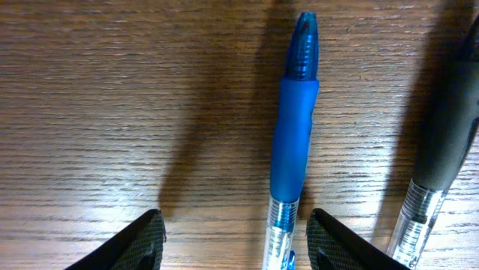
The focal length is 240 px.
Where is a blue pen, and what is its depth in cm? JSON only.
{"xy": [294, 142], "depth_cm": 7.3}
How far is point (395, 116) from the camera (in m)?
0.080
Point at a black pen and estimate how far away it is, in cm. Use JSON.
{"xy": [441, 150], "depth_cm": 7.4}
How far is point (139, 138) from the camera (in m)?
0.086
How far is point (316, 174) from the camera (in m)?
0.090
